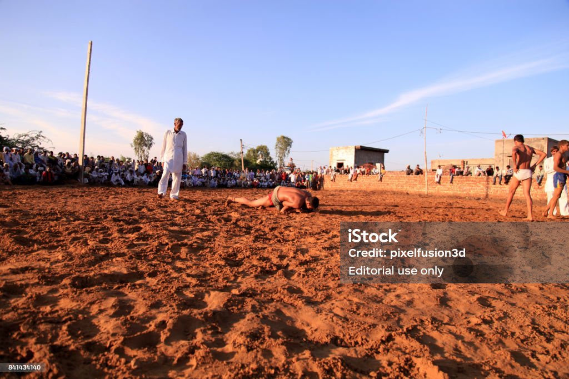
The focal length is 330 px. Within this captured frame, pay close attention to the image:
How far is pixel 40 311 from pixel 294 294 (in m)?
1.69

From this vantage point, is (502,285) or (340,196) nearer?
(502,285)

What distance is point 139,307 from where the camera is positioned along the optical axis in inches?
86.4

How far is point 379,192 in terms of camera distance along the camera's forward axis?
1716 cm

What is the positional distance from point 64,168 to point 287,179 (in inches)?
566

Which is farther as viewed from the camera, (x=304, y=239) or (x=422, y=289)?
(x=304, y=239)

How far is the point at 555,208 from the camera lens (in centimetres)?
741

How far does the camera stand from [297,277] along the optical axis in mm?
3012

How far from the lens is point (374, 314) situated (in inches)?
92.0

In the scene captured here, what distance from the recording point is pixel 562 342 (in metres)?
2.09

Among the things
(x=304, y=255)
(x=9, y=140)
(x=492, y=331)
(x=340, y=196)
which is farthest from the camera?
(x=9, y=140)

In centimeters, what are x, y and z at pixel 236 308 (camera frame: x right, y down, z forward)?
(-33, 82, 227)

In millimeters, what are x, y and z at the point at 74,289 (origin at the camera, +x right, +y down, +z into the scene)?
(-1511, 723, 2373)

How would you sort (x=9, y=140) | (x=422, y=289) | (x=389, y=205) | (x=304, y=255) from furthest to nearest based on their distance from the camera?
(x=9, y=140) > (x=389, y=205) > (x=304, y=255) > (x=422, y=289)

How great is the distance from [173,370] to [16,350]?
2.65 ft

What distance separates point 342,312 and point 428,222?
3.61 meters

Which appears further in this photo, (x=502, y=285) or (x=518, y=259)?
(x=518, y=259)

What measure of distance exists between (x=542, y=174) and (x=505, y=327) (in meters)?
18.1

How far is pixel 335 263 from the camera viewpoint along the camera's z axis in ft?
11.3

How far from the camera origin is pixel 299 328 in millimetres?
2098

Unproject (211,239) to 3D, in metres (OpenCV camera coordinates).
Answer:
(-0.89, 0.61, 3.99)

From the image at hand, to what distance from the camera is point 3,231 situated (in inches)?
136

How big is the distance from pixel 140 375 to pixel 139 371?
34mm
